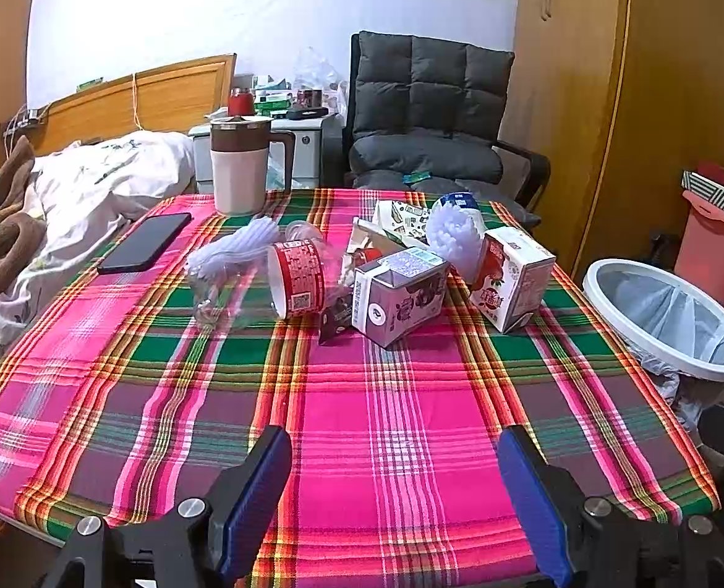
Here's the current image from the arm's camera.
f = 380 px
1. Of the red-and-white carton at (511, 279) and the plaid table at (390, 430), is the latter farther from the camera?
No.
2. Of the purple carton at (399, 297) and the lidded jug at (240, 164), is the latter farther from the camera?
Yes.
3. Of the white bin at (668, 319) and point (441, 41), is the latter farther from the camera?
Yes.
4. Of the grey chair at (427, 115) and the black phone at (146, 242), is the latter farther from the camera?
No.
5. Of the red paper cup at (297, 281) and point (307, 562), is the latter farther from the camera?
No.
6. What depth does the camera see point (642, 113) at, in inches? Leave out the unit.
21.1
